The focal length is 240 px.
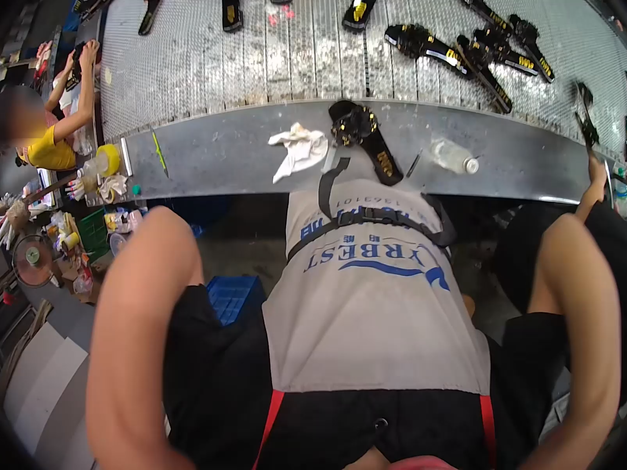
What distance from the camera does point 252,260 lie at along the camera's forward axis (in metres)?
1.741

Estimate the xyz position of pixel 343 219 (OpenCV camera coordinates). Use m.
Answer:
(0.042, -0.021, 0.333)

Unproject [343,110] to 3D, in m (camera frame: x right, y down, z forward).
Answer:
(0.070, -0.288, 0.505)

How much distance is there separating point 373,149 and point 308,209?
0.807 ft

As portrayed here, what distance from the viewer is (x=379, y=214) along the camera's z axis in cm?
31.8

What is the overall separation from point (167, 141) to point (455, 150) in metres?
0.807

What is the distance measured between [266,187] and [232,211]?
91.9cm

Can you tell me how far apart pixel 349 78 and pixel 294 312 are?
56.4cm

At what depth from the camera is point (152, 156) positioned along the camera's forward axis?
0.651m

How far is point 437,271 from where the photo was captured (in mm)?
250

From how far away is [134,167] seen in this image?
0.681 m

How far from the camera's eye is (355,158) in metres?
0.608

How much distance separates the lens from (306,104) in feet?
1.764

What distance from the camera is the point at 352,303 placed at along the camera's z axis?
21.4cm

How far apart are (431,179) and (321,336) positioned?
549mm

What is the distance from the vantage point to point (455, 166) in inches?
16.77

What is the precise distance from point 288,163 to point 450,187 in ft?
1.478

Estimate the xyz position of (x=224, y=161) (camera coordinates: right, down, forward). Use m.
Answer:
(-0.255, -0.207, 0.629)
